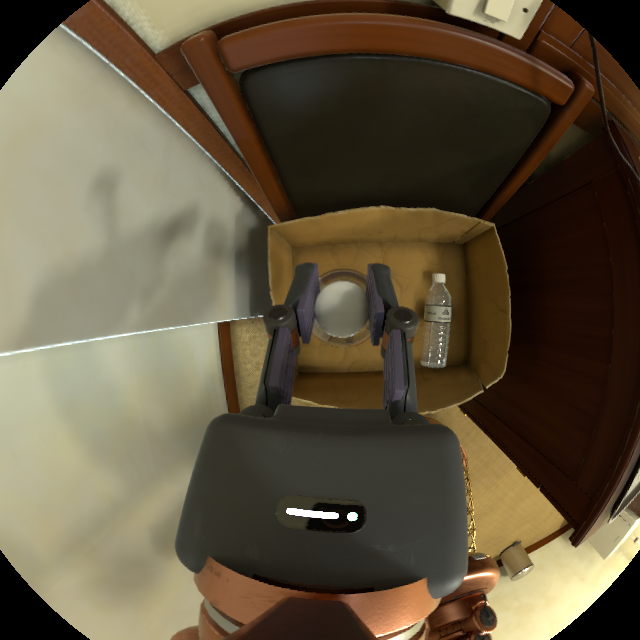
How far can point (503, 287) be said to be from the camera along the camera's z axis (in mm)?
359

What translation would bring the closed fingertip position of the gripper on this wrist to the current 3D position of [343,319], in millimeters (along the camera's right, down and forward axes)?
(0, 15, -6)

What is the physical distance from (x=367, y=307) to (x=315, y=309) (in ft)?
0.09

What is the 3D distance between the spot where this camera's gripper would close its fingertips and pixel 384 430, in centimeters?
9.2

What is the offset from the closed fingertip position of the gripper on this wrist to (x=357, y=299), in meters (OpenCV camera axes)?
(0.008, 0.004, -0.007)

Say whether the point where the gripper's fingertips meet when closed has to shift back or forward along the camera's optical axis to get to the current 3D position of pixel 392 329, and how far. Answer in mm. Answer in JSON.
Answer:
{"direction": "back", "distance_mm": 37}

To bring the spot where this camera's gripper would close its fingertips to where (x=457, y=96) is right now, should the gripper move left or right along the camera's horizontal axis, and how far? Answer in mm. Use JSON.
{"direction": "right", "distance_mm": 148}

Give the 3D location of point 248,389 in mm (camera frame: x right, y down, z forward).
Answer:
(-347, 338, 1085)

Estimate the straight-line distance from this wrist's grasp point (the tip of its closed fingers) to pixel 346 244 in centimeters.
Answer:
44.5

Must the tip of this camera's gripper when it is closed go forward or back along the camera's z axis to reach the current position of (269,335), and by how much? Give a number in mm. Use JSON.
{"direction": "back", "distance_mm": 28}

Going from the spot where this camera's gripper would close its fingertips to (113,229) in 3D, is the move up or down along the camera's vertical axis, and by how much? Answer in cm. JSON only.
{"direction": "up", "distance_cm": 8.2}

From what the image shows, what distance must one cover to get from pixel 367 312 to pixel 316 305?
0.03 metres

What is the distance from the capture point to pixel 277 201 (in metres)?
0.39

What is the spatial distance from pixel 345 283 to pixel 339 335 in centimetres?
2.9

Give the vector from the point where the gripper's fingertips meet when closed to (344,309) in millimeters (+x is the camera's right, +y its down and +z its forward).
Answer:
(1, 9, -6)

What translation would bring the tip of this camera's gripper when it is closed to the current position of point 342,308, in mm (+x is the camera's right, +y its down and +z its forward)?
(0, 9, -6)

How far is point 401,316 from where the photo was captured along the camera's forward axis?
9.9 cm

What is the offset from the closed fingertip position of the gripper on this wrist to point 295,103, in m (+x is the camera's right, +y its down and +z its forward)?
(-0.041, -0.235, 0.058)

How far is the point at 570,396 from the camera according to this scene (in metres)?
0.27

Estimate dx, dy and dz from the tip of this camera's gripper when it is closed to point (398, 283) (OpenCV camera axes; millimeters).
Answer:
(173, -71, 401)
